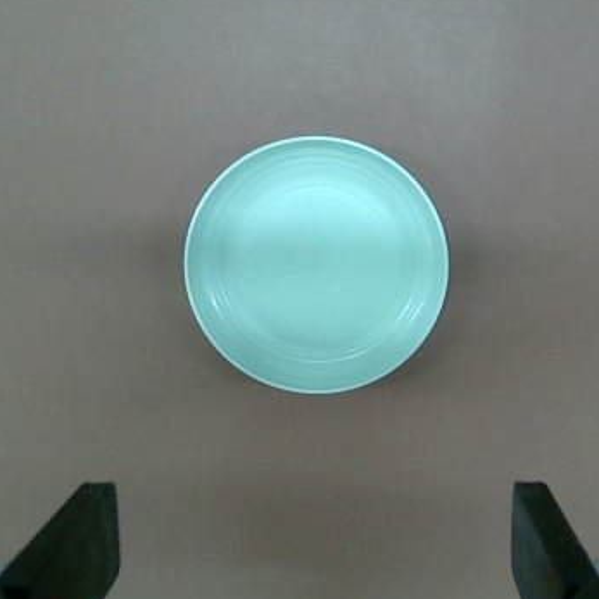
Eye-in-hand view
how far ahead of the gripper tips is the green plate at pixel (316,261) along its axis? 0.361 m
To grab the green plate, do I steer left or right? left
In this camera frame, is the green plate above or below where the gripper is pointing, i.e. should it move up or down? up
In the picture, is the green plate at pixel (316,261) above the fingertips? yes
